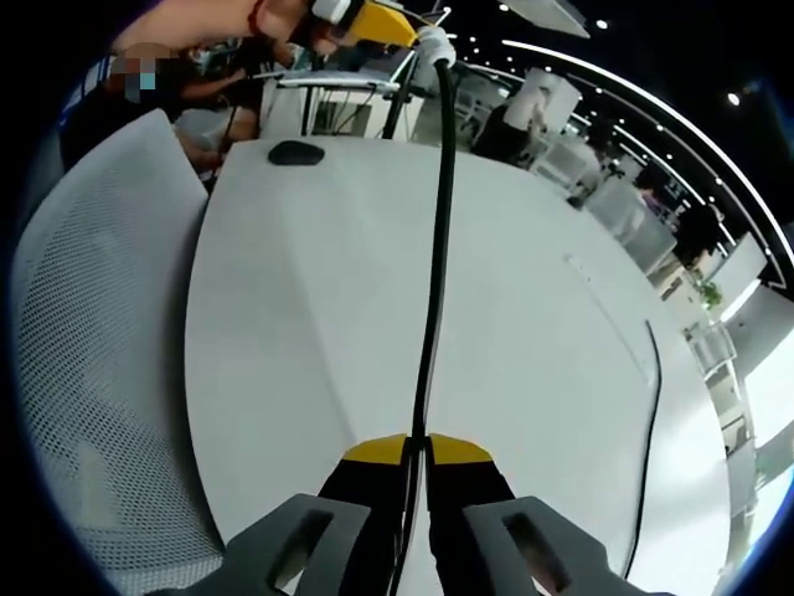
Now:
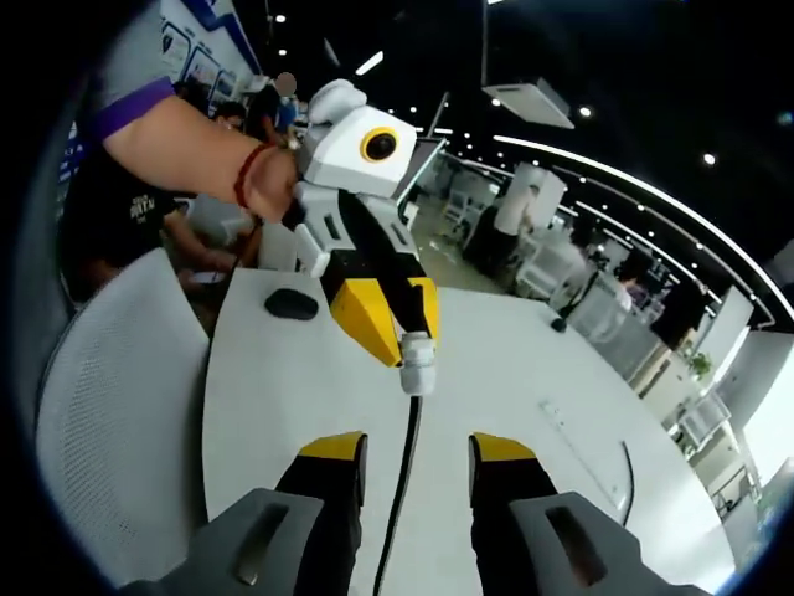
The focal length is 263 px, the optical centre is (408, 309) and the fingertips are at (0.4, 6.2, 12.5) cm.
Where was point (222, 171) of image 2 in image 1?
[234, 14]
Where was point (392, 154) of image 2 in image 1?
out of view
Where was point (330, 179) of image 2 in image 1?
out of view
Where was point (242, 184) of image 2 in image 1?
[256, 13]
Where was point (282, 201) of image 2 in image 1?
[296, 14]
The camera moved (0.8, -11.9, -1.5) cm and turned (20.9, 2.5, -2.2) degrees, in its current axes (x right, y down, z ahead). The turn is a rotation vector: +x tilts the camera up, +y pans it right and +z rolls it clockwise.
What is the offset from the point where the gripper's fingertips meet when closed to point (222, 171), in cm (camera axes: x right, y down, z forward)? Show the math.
Same point in image 1: (234, 14)
Lens distortion: too large to triangulate
Estimated depth ≈ 17.6 cm
Right of the camera ≈ -17.5 cm
Down from the camera ≈ -12.9 cm
Offset = (right, down, depth) − fingertips = (-17.5, -12.9, 17.6) − (0.4, 6.2, 12.5) = (-17.9, -19.1, 5.1) cm
Between the fingers? no
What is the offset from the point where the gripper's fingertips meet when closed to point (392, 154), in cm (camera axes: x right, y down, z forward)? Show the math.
Same point in image 1: out of view, so can't triangulate
Estimated depth ≈ 16.2 cm
Right of the camera ≈ -1.1 cm
Down from the camera ≈ -10.9 cm
Offset = (right, down, depth) − fingertips = (-1.1, -10.9, 16.2) − (0.4, 6.2, 12.5) = (-1.5, -17.1, 3.7) cm
Between the fingers? no
